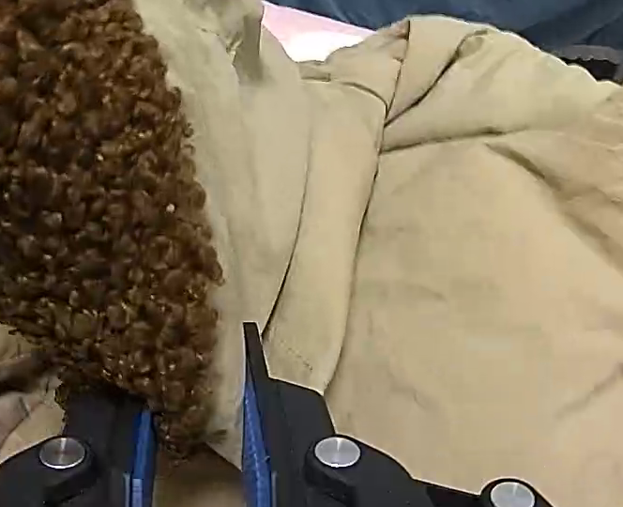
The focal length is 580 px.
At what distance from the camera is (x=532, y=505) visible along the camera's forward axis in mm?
73

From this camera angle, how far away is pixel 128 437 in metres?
0.086

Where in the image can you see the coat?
(478, 224)

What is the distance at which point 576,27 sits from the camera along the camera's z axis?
69.7 cm

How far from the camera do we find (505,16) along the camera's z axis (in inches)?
29.82

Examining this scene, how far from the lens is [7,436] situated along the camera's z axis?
13.0 cm

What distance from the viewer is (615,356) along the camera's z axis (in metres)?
0.141

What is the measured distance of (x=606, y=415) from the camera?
0.136m

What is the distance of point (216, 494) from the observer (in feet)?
0.444
